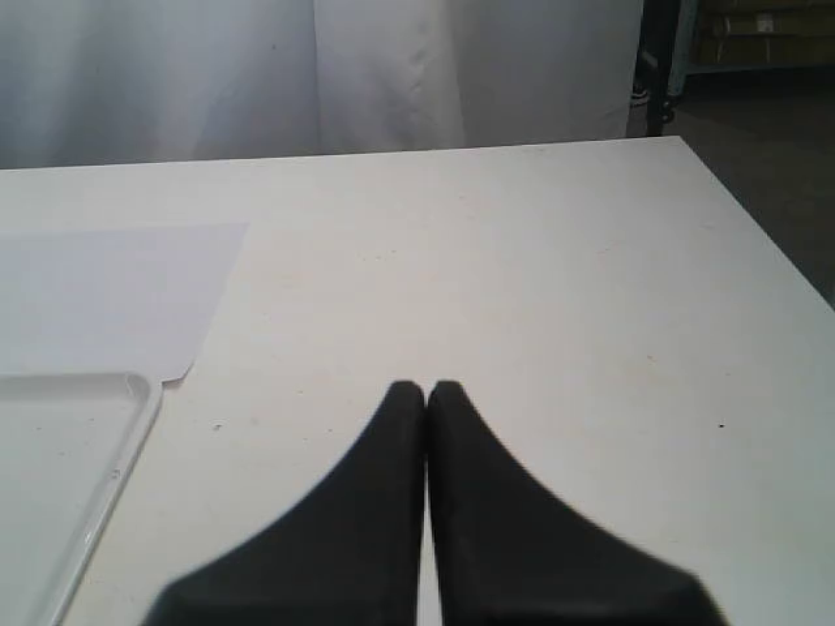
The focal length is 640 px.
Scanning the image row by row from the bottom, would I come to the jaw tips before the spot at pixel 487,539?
No.

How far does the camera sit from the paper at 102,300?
From where the picture was taken, the paper at 102,300 is about 475 millimeters away.

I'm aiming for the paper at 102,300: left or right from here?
Relative to the gripper, the paper at 102,300 is on the left.

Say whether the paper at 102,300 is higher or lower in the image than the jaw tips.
The paper at 102,300 is higher in the image.

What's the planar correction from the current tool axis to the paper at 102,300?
Aligning the claw with the paper at 102,300 in the tool frame takes 227 millimeters to the left and 102 millimeters down.

